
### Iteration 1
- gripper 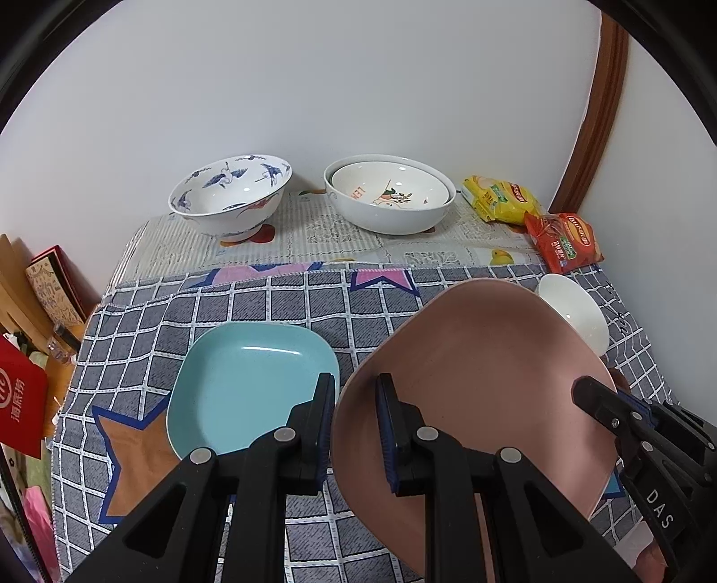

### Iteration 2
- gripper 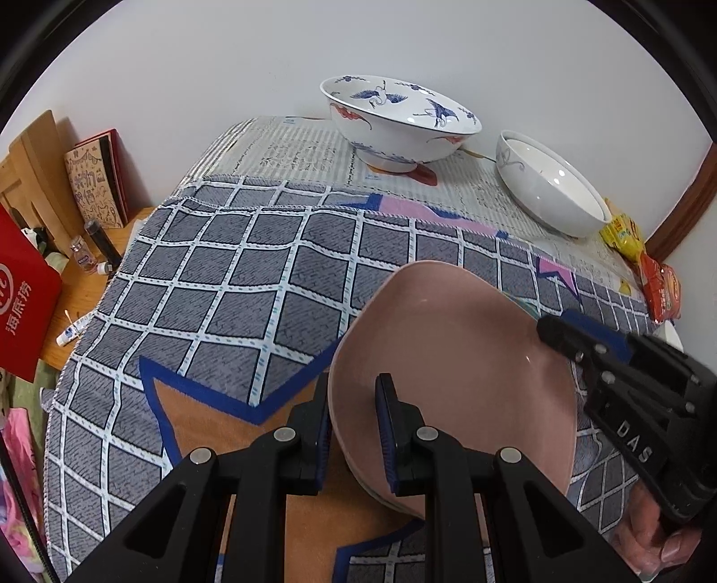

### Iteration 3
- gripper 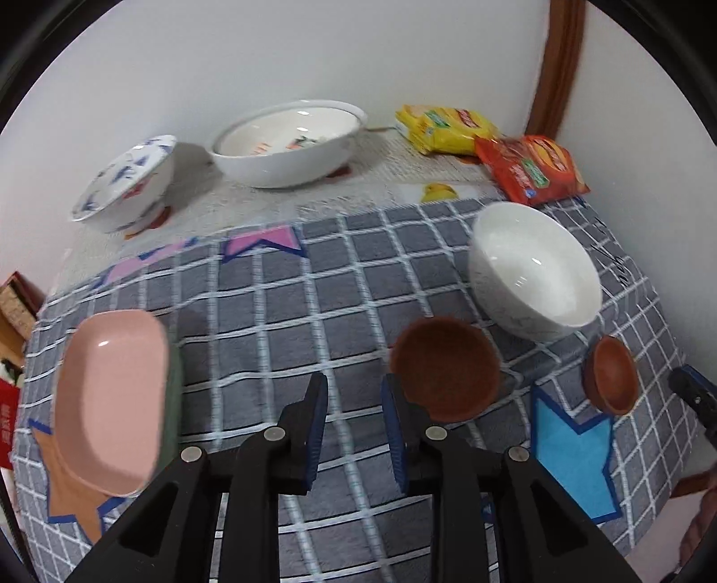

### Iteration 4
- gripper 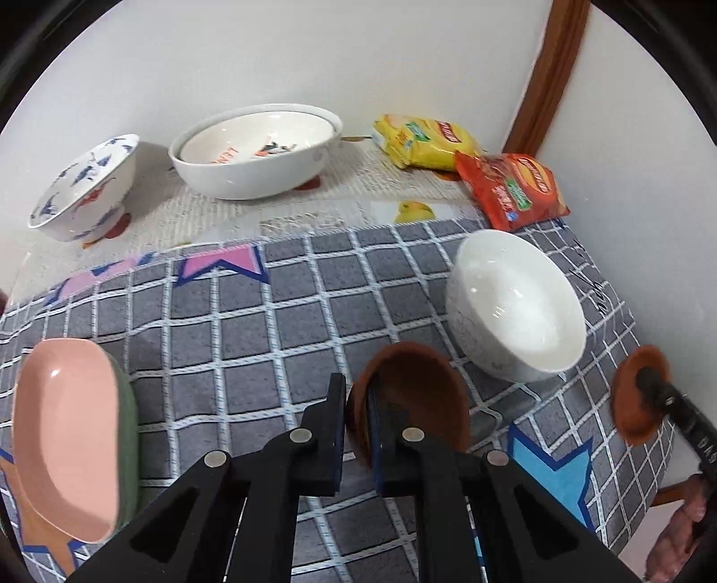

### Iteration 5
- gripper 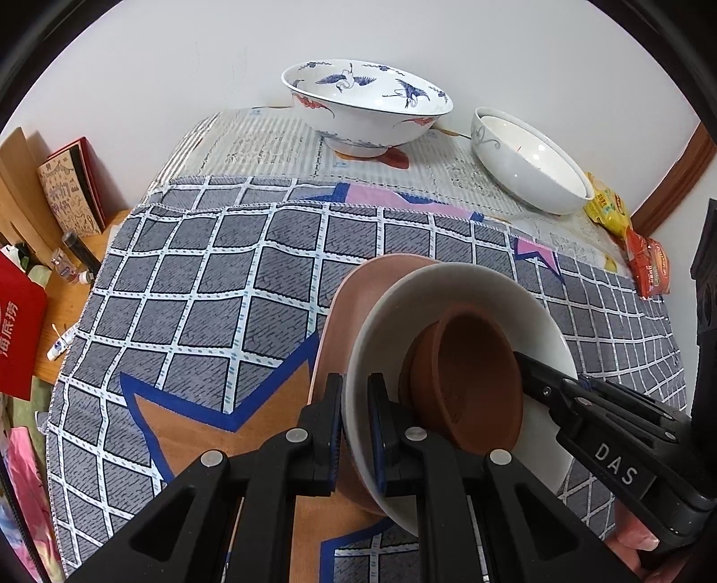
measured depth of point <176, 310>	151 millimetres
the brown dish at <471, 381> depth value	124 millimetres
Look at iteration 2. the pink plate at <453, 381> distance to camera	134 millimetres
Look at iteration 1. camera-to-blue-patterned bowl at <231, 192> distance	390 millimetres
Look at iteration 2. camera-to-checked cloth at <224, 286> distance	165 millimetres
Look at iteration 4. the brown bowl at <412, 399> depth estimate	132 millimetres
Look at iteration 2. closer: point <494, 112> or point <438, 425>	Point <438, 425>
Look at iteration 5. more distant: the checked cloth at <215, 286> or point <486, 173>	Point <486, 173>
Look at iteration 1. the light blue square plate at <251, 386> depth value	227 millimetres
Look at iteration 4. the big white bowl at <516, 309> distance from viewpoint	209 millimetres
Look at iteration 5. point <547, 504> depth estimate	43 millimetres
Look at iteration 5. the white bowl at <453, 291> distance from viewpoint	126 millimetres
